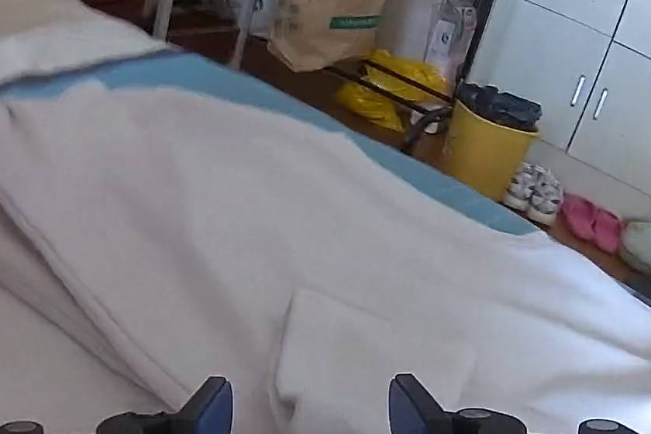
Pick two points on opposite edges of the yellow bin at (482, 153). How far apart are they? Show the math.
True size ≈ 20.0 cm
Edges: (446, 139), (518, 167)
Size in pixels = √((518 − 446)² + (167 − 139)²) = 77 px
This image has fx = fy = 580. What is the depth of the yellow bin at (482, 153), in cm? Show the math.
Distance from the camera = focal length × true size ÷ size in pixels = 580 × 20.0 ÷ 77 = 150.6 cm
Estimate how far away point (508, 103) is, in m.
1.361
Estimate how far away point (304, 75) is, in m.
1.707
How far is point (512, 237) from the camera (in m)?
0.388
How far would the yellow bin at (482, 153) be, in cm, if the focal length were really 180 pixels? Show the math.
Distance from the camera = focal length × true size ÷ size in pixels = 180 × 20.0 ÷ 77 = 46.8 cm
